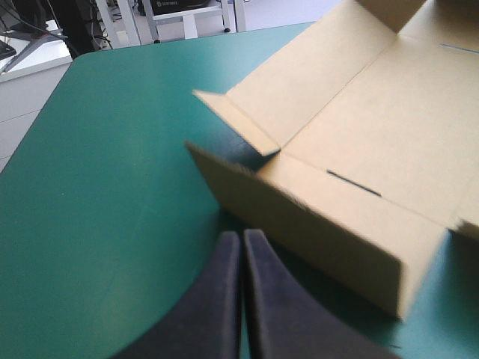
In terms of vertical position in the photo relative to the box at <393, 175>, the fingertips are further down.
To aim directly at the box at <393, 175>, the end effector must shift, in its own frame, down.
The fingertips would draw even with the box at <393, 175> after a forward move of 0.235 metres.
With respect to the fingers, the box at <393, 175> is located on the right.
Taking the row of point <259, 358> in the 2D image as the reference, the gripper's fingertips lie above it.
